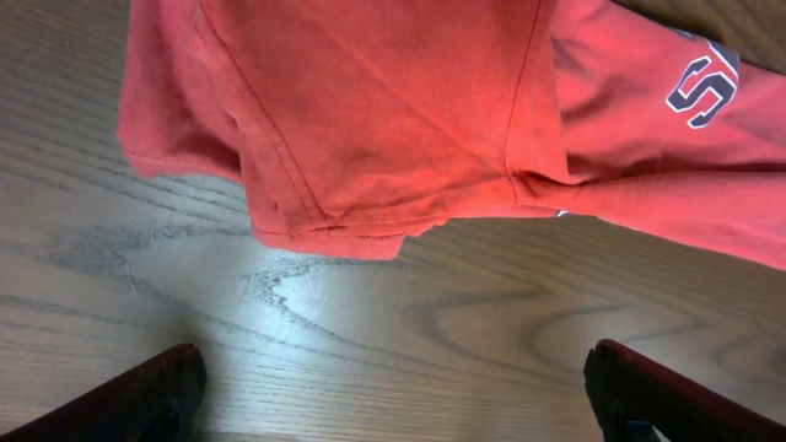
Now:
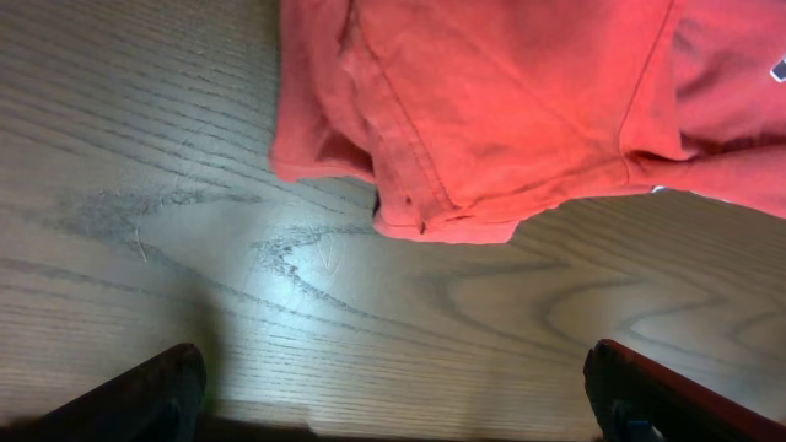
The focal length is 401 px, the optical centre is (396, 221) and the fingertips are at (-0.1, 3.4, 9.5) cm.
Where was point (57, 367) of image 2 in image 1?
[41, 402]
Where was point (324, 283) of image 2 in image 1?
[313, 313]
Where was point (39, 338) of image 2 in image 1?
[25, 372]
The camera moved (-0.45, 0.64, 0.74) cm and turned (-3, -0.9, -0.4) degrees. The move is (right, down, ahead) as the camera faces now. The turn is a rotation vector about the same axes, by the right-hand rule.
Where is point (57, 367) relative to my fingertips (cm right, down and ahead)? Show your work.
Match in image 1: (41, 402)
Lens distortion: small
Without the rotation = (41, 402) rotated by (3, 0.9, 0.4) degrees = (58, 373)
Disparity in y = 373 - 367 = 6 px, too small to triangulate
Depth ≈ 24.6 cm
Right of the camera ≈ -21.1 cm
Down from the camera ≈ 9.1 cm
Offset = (right, down, depth) - fingertips = (-21.1, 9.1, 24.6) - (-0.1, 3.4, 9.5) = (-21.0, 5.7, 15.1) cm
Between the fingers? no
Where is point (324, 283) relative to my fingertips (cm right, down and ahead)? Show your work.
Match in image 1: (313, 313)
Lens distortion: small
Without the rotation = (313, 313) rotated by (3, 0.9, 0.4) degrees = (320, 290)
Disparity in y = 290 - 283 = 7 px, too small to triangulate
Depth ≈ 26.2 cm
Right of the camera = (x - centre x) * depth / focal length = (324 - 396) * 26.2 / 401 = -4.7 cm
Down from the camera = (y - centre y) * depth / focal length = (283 - 221) * 26.2 / 401 = 4.1 cm
Offset = (right, down, depth) - fingertips = (-4.7, 4.1, 26.2) - (-0.1, 3.4, 9.5) = (-4.6, 0.7, 16.7) cm
Between the fingers? no
